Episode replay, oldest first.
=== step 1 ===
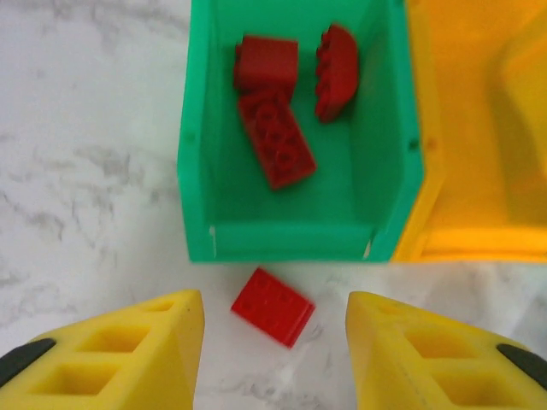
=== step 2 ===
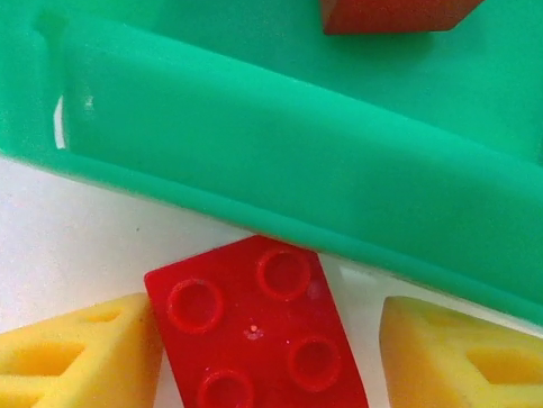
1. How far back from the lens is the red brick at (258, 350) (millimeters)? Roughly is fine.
78
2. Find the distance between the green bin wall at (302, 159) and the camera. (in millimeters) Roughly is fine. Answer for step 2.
62
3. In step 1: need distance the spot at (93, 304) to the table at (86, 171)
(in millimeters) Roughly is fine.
89
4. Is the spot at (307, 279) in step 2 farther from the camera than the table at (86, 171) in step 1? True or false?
false
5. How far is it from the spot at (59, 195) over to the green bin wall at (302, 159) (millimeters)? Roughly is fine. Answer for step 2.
61
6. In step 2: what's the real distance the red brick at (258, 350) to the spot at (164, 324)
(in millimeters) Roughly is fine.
17
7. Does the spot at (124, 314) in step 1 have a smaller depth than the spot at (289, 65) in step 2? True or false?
true
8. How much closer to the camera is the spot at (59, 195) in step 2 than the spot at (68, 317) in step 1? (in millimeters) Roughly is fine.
110
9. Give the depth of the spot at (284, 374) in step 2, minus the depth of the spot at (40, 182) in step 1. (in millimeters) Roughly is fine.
-145
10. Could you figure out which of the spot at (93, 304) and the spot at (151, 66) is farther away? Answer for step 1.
spot at (151, 66)
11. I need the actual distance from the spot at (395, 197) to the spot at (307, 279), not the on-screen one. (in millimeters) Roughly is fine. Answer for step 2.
24
